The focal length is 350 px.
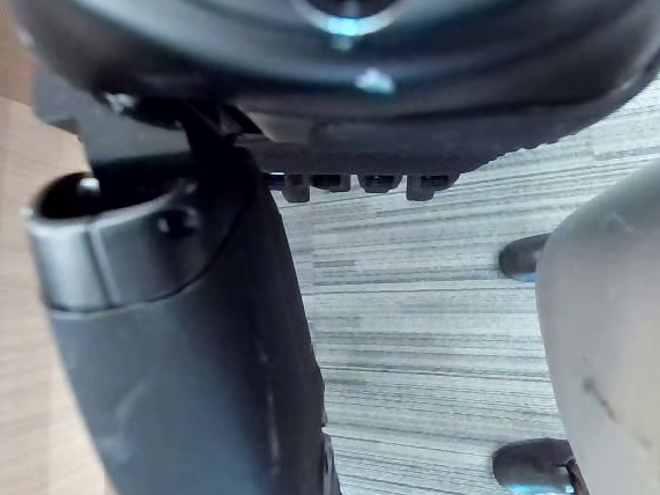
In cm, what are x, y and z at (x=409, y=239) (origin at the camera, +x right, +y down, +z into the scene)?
(14.0, -1.2, 61.3)

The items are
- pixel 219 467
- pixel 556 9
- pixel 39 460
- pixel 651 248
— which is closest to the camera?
pixel 556 9

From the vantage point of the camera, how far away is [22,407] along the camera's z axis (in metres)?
0.449

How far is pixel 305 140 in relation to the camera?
6.2 cm

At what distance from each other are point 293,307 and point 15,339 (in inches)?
21.68

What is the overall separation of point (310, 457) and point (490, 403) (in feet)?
1.826

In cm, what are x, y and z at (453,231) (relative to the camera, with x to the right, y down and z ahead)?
(20.6, -2.5, 58.2)

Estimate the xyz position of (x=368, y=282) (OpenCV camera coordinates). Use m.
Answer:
(0.070, 0.066, 0.638)

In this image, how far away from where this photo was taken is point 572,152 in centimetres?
52.3

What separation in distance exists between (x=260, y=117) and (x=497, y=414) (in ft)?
2.039

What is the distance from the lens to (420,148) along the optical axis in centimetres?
6.6

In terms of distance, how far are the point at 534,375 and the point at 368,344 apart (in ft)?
0.861

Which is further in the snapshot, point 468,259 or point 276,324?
point 468,259

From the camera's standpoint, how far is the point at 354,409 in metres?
0.630

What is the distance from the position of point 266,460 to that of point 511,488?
0.619 metres

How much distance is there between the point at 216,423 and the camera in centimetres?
6.2

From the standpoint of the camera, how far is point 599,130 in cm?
51.2

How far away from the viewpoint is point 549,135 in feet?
0.209

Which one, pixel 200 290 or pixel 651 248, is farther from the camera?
pixel 651 248

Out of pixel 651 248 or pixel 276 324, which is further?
pixel 651 248

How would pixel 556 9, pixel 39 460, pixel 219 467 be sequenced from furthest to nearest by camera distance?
pixel 39 460 → pixel 219 467 → pixel 556 9

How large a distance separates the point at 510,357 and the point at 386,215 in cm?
30.4

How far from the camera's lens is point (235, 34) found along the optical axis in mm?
41
